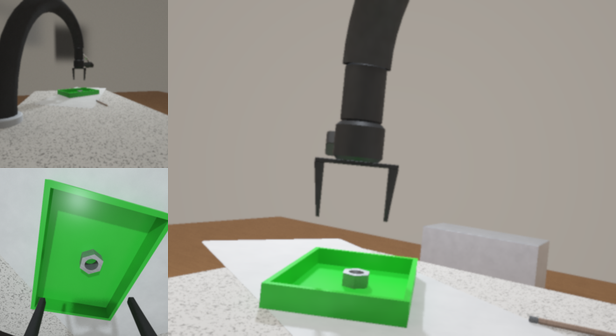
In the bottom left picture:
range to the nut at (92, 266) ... 7.9 in
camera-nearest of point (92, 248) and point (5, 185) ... point (5, 185)
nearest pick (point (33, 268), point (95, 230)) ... point (95, 230)
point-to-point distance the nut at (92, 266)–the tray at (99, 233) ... 2.2 in
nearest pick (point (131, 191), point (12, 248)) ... point (131, 191)
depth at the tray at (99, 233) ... 7.2 in
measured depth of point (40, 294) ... 9.4 in
